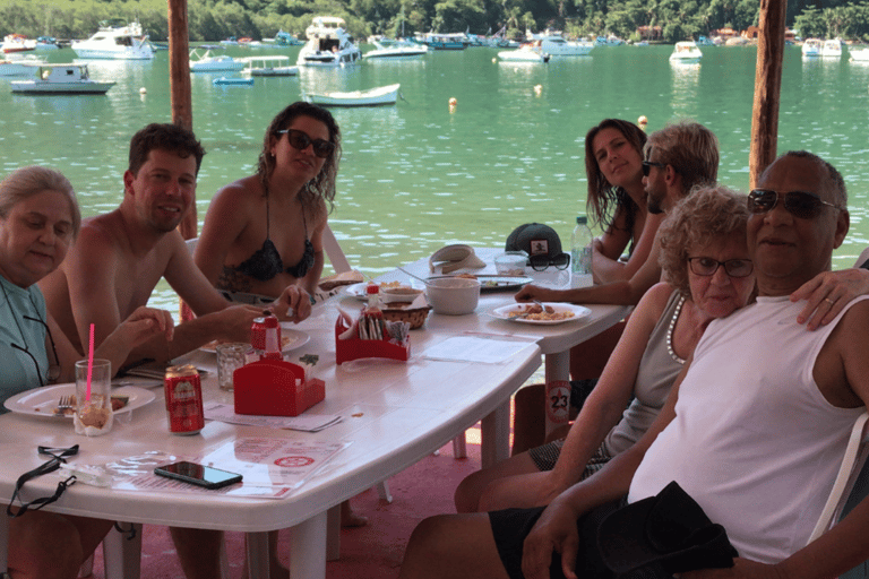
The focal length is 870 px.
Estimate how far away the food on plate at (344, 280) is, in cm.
308.8
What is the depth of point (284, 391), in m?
1.663
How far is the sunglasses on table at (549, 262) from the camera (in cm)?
326.4
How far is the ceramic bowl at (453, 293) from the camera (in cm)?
252.5
